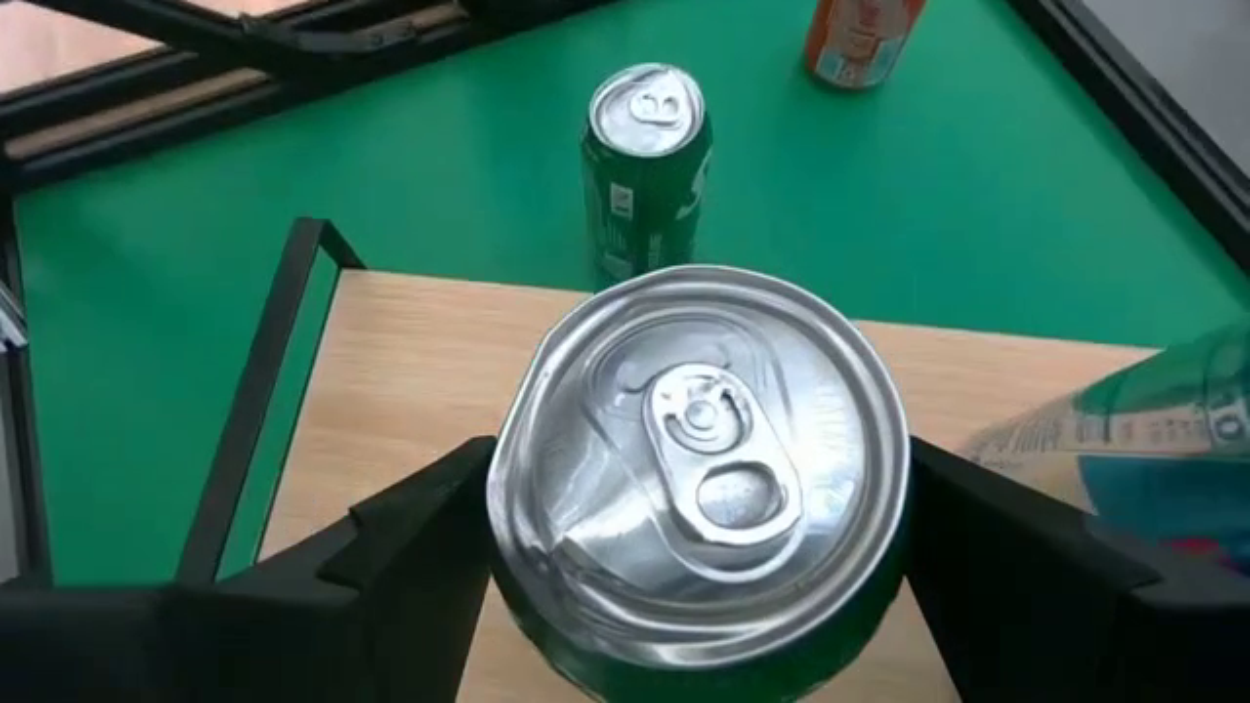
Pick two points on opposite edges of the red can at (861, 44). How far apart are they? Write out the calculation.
Actual size ≈ 6.2 cm
Endpoints: (807, 44), (903, 44)
Size in pixels = 903 − 807 = 96 px
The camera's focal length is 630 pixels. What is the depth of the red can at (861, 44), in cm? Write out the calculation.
Distance = focal length × actual size ÷ size in pixels = 630 × 6.2 ÷ 96 = 40.7 cm
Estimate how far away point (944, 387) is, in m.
0.23
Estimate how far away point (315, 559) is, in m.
0.06
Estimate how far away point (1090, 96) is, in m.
0.45
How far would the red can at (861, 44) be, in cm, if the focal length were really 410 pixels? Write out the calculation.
Distance = focal length × actual size ÷ size in pixels = 410 × 6.2 ÷ 96 = 26.5 cm
